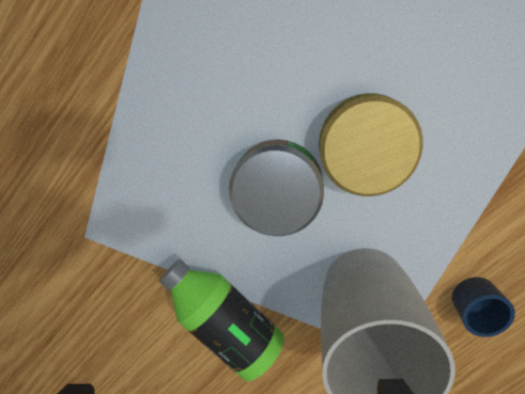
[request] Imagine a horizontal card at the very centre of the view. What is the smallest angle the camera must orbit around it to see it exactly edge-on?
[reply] 71°
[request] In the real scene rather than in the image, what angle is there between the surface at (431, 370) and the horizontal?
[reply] 90°
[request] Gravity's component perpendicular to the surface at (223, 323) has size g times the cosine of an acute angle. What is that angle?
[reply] 29°
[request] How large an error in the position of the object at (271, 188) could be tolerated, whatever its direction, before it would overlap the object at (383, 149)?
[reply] 4 mm
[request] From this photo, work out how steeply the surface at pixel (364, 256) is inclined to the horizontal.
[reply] 83°
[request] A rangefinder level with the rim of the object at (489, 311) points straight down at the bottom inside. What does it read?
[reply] 34 mm
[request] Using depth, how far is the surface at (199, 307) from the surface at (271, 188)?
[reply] 130 mm
